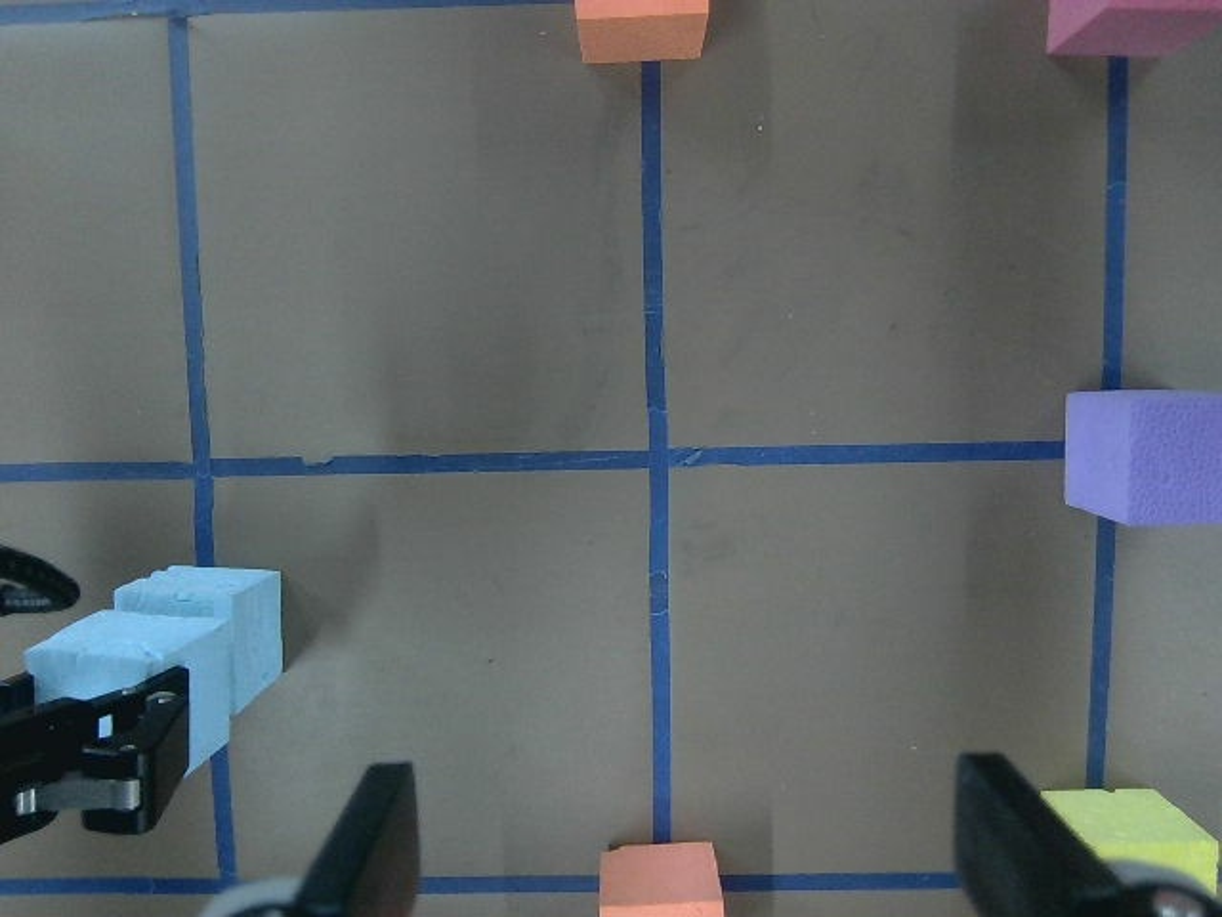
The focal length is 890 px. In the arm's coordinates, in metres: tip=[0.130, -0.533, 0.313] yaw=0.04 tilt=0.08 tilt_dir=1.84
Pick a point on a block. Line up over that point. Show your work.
Block: at (646, 879)
Where the gripper would land: (650, 545)
Gap right in the image ~ -0.007 m
Gap up in the image ~ -0.170 m
Image right, in the arm's axes = (cos(yaw), sin(yaw)) = (cos(0.04), sin(0.04)) = (0.999, 0.040)
Image up, in the arm's axes = (-sin(yaw), cos(yaw)) = (-0.040, 0.999)
Move = gap right * image right + gap up * image up = -0.007 * (0.999, 0.040) + (-0.170) * (-0.040, 0.999) = (0.000, -0.170) m
New position = tip + move = (0.130, -0.533) + (0.000, -0.170) = (0.130, -0.703) m
Length of the move = sqrt(0.000**2 + (-0.170)**2) = 0.170 m
Lined up to begin with (within 0.02 m)? 0.170 >= 0.02, so no
